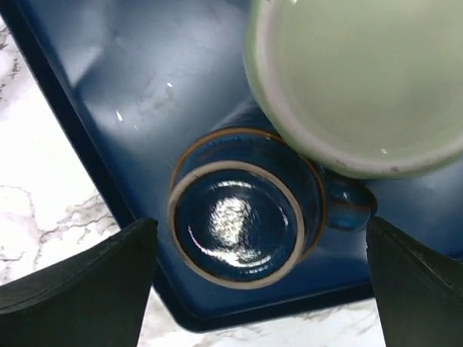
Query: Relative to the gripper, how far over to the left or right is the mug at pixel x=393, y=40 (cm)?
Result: Right 3.7 centimetres.
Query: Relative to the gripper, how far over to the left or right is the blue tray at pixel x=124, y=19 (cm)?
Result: Left 7.0 centimetres.
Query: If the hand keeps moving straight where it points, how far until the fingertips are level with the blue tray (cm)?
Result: About 10.8 centimetres.
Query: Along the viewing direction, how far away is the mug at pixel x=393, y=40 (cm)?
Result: About 10.3 centimetres.
